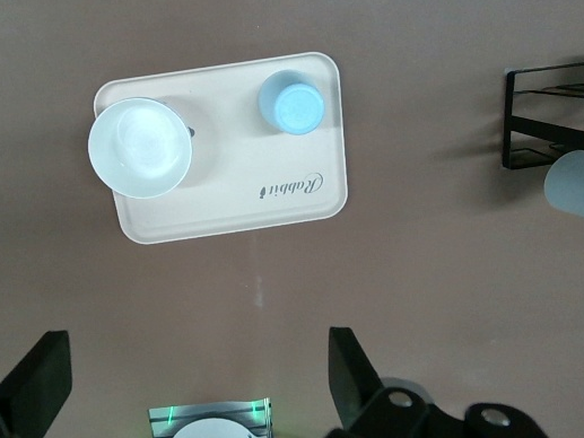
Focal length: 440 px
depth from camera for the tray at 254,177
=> 58.3 cm
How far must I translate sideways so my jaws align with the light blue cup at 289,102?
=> right by 7.4 cm
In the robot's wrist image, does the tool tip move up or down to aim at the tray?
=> up
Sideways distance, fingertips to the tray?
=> right by 4.3 cm
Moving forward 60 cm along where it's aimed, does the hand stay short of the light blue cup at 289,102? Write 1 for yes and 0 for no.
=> 0
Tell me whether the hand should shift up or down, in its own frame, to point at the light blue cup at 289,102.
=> up
